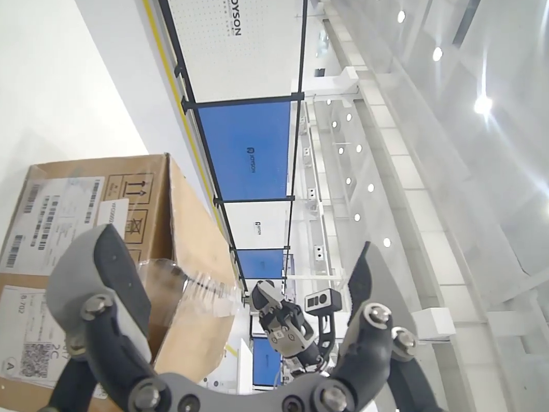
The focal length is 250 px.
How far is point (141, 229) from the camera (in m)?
0.221
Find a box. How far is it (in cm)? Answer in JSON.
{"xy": [145, 197], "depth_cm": 23.2}
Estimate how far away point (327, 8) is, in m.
5.883
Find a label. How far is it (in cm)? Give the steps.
Pixel: (56, 210)
Edge pixels: (35, 274), (69, 178)
Size in pixels = sqrt((69 - 35)^2 + (274 - 178)^2) = 102 px
Real size ≈ 10.1 cm
Depth = focal length * real size / size in pixels = 250 * 10.1 / 102 = 24.8 cm
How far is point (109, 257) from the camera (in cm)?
9.6
